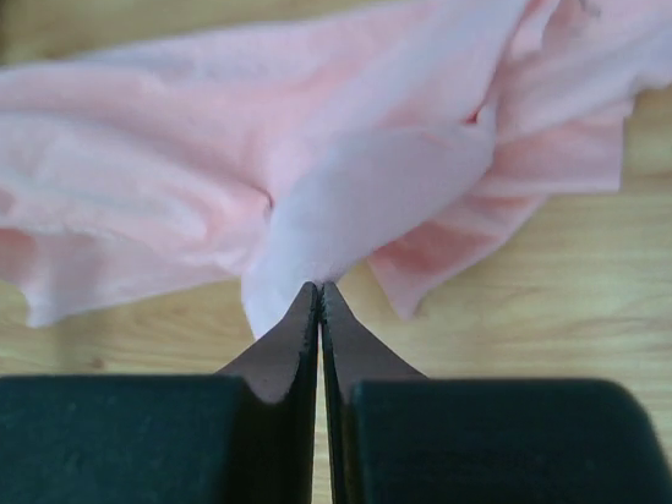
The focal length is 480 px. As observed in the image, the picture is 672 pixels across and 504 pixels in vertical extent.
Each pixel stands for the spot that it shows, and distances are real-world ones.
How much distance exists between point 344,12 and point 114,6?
0.890ft

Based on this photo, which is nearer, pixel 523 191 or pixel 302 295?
pixel 302 295

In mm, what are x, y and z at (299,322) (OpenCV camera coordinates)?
(-8, 16, 108)

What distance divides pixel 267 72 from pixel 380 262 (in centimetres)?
18.5

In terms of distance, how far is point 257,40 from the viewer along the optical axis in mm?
397

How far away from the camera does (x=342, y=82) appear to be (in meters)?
0.376

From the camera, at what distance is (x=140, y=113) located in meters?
0.401

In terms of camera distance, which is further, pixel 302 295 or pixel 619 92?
pixel 619 92

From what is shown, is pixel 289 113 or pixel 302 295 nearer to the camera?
pixel 302 295

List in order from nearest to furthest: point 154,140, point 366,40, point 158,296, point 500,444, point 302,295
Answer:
point 500,444, point 302,295, point 366,40, point 154,140, point 158,296

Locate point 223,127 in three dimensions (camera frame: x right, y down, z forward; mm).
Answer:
(-97, -107, 403)

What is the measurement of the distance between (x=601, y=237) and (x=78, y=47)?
0.544 m

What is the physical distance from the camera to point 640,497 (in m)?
0.030

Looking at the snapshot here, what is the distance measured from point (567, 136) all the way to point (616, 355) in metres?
0.148

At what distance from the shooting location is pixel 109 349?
0.495 metres

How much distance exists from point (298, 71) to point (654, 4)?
249 millimetres

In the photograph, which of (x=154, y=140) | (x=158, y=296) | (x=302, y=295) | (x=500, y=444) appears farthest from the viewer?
(x=158, y=296)

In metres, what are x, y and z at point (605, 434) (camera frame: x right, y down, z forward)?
(0.018, 0.012, 0.032)

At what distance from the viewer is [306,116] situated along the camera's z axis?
0.387 metres

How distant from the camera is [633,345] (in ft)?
1.013

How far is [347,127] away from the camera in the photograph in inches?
13.94

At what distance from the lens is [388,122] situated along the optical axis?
33.1 centimetres

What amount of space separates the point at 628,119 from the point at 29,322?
62.2cm
